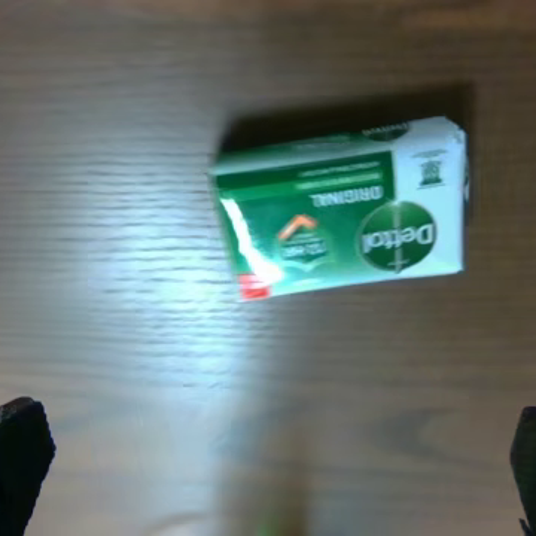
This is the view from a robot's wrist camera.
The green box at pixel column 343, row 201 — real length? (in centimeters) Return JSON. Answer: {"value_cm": 8.6}
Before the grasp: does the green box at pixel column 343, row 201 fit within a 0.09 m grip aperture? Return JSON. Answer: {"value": true}
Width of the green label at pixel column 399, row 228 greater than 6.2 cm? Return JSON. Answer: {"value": false}
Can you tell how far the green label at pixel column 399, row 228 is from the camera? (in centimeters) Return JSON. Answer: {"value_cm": 17.3}
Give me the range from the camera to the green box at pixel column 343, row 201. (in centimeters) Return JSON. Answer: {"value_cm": 16.8}
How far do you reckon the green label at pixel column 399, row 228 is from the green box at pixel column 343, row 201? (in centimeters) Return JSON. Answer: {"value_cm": 2.3}
